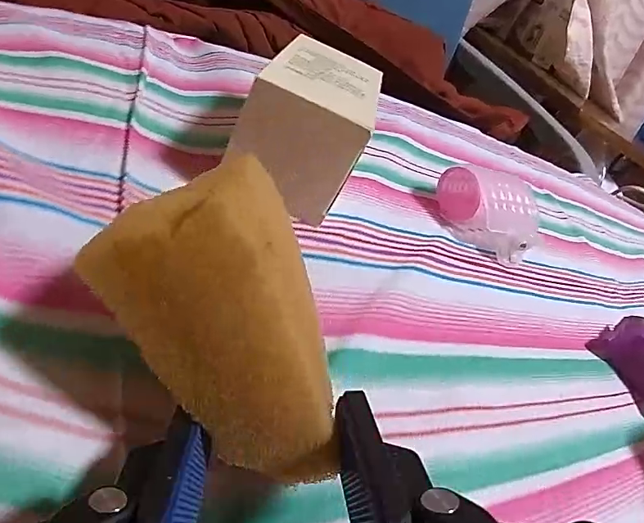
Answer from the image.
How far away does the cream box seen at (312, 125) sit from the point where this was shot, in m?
From the viewpoint of this photo, the cream box seen at (312, 125) is 0.186 metres away.
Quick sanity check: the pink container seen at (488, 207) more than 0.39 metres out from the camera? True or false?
False.
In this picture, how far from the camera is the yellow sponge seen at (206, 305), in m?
From the lens, the yellow sponge seen at (206, 305) is about 0.093 metres away.
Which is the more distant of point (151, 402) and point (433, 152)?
Checking point (151, 402) against point (433, 152), the farther from the camera turns out to be point (433, 152).
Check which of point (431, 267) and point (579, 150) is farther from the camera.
Given point (431, 267) and point (579, 150), the farther one from the lens is point (579, 150).
